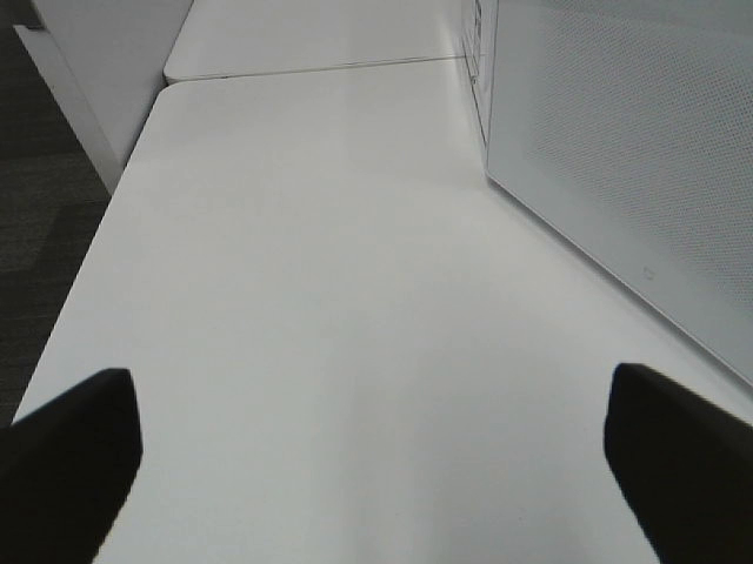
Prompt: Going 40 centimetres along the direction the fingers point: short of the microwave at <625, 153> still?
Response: No.

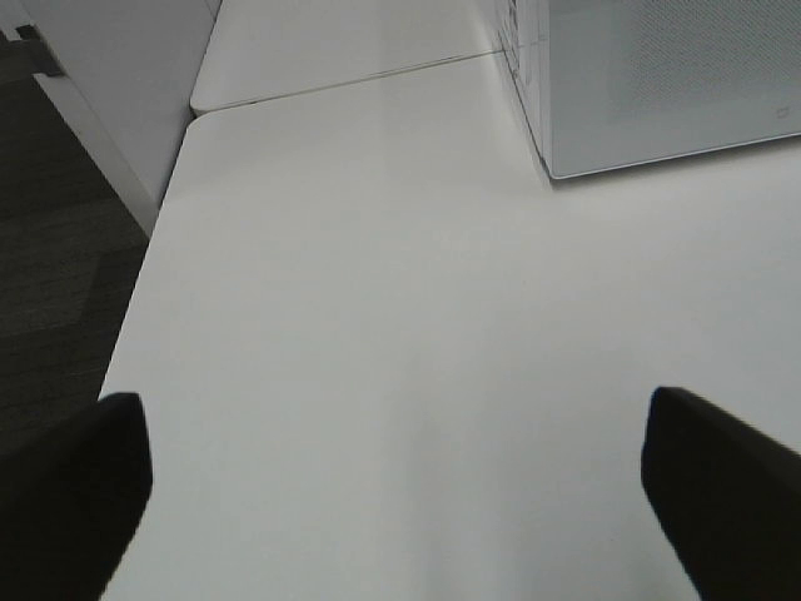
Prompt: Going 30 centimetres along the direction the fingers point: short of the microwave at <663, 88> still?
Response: Yes.

